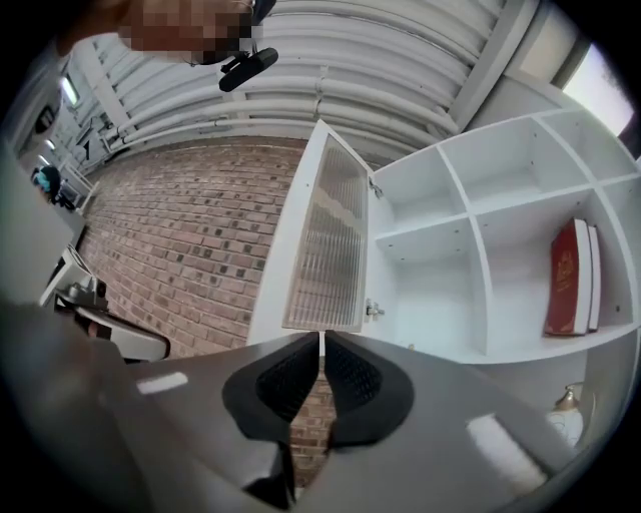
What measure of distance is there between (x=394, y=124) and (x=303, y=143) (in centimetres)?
66.6

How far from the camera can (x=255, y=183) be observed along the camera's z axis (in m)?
0.817

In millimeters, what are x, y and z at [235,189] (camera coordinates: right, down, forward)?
(-498, -393, 789)

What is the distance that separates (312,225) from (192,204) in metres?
0.900

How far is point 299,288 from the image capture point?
25.5 centimetres

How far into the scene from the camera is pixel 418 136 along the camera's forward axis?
0.785 metres

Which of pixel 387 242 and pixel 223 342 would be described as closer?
pixel 387 242

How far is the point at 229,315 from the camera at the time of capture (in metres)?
0.563

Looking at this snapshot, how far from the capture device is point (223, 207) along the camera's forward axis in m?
0.740

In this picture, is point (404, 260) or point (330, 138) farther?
point (404, 260)

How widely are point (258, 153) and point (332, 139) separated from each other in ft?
2.571

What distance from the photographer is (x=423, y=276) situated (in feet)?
1.649

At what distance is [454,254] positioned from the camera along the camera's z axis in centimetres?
42.3

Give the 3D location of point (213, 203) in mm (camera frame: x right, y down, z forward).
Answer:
(-611, -301, 744)

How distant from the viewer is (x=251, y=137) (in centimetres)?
100.6

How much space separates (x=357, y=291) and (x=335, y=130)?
114.8 cm

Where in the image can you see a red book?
(569, 277)

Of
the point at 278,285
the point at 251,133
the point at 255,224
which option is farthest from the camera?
the point at 251,133

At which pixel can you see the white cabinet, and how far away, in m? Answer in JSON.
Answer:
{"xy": [441, 262], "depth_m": 0.464}
